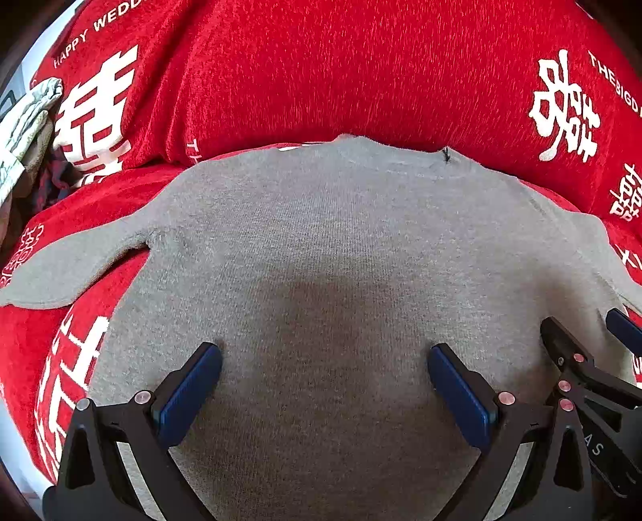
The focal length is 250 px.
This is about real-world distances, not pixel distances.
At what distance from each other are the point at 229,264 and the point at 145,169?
0.365 metres

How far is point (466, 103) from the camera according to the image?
0.212m

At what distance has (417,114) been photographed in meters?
0.243

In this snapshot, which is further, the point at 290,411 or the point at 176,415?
the point at 290,411

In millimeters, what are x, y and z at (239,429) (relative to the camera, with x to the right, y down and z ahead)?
(-36, 67, 86)

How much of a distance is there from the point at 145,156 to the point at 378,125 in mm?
380

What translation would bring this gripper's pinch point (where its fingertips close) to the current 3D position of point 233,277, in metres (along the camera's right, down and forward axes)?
(-0.052, -0.033, 0.007)

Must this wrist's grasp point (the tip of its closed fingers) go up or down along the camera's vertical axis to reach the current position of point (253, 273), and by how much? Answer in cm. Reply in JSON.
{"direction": "up", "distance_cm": 3.5}

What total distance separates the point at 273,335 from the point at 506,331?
0.127 metres

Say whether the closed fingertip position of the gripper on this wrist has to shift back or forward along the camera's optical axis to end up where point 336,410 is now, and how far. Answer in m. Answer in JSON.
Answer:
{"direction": "back", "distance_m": 0.039}

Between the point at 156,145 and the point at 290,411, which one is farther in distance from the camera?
the point at 156,145

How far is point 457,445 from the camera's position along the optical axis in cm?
7.6

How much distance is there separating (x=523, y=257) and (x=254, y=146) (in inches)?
14.13

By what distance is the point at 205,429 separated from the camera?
0.279ft

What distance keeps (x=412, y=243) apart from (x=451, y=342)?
7.3 cm

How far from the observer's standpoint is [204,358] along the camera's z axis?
0.091 m

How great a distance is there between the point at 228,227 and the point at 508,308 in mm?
197

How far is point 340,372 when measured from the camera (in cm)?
10.3

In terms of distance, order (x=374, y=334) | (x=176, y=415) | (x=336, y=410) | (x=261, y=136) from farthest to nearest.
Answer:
(x=261, y=136), (x=374, y=334), (x=336, y=410), (x=176, y=415)

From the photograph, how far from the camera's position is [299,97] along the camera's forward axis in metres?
0.249

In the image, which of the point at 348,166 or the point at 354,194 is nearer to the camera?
the point at 354,194

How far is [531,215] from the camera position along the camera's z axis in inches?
7.31

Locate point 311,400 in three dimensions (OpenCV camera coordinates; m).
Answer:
(-0.005, 0.054, 0.095)

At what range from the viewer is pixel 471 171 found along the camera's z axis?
0.241m

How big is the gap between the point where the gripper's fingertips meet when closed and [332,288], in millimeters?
28

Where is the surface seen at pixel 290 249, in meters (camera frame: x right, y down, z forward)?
(-0.021, -0.015, 0.152)

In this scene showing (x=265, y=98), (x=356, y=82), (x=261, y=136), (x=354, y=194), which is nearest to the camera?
(x=354, y=194)
